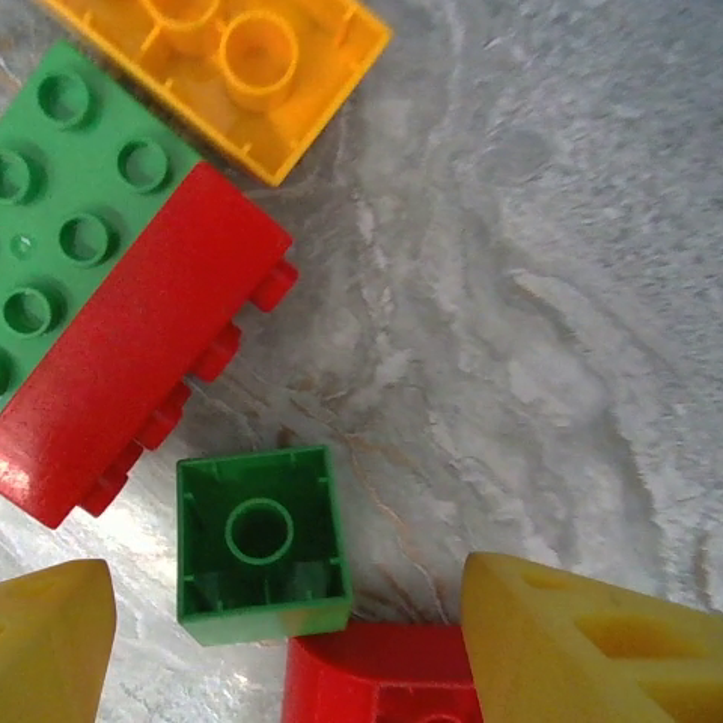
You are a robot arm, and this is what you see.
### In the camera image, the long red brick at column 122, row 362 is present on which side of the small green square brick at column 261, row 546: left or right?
Left

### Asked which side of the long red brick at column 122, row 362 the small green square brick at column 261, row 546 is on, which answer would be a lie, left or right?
Left

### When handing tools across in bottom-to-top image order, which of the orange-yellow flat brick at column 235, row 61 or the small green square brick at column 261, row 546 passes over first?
The small green square brick

